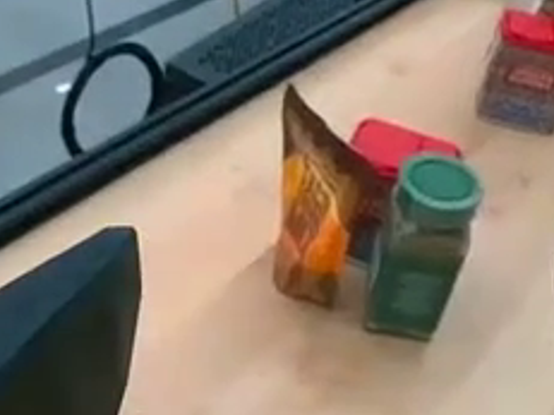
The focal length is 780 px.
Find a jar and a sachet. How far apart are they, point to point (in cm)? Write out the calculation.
Jar: at (423, 245), depth ≈ 40.0 cm
Sachet: at (312, 197), depth ≈ 42.9 cm
Gap in the image plane ≈ 6.0 cm
Depth gap = 42.9 - 40.0 = 2.9 cm
Straight-line distance = √(gap in the image plane² + depth gap²) = √(6.0² + 2.9²) = 6.7 cm
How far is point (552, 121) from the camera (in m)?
0.62
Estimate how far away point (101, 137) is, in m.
1.82
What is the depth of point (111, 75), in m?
2.02
